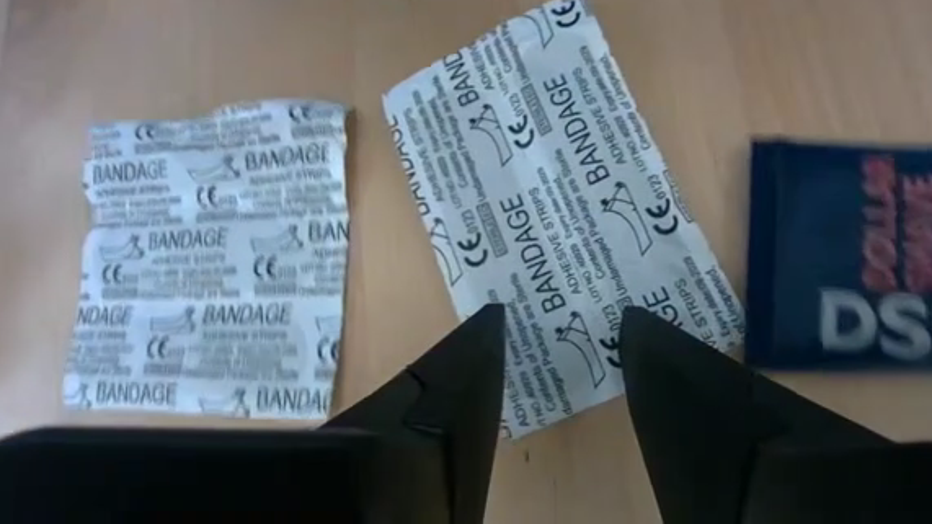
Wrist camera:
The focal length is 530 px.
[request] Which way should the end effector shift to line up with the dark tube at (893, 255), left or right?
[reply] right
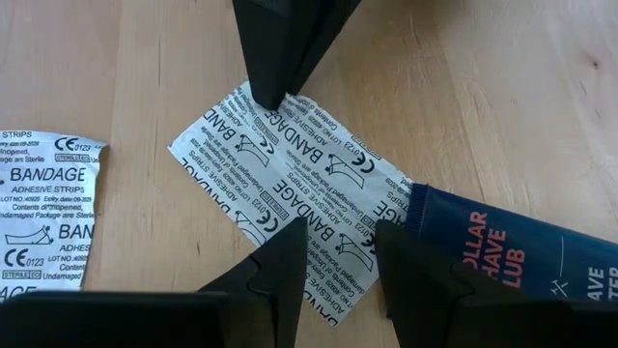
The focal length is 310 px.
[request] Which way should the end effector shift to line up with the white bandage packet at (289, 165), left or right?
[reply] left
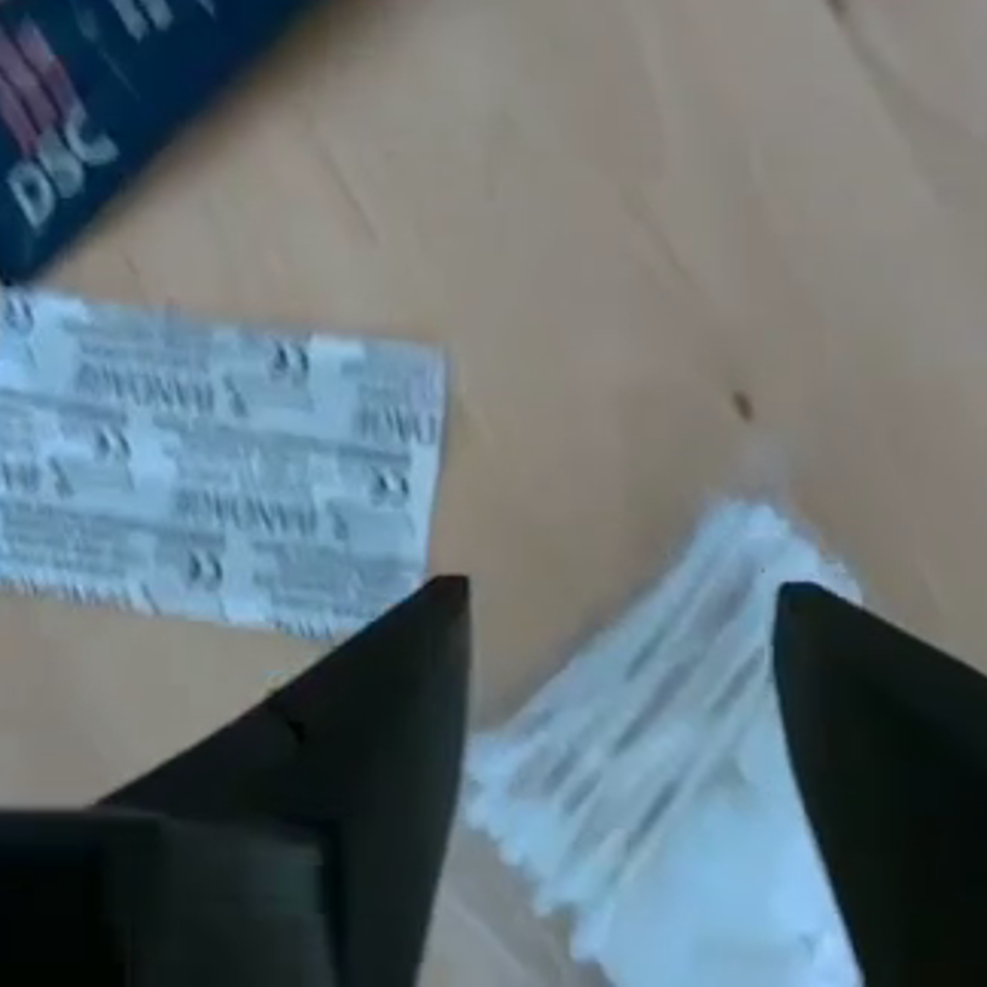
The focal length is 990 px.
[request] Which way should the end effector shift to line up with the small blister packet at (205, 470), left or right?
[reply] left
